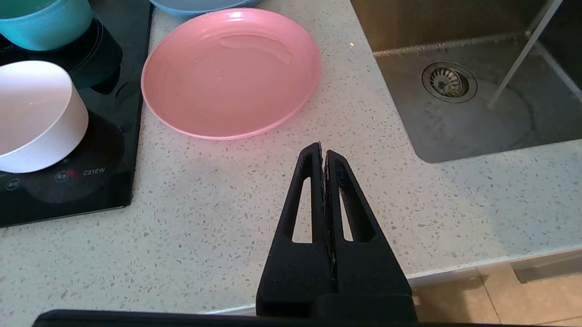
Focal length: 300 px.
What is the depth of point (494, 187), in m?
0.273
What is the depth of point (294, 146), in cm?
29.6
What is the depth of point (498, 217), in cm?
25.9
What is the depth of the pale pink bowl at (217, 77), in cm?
33.0
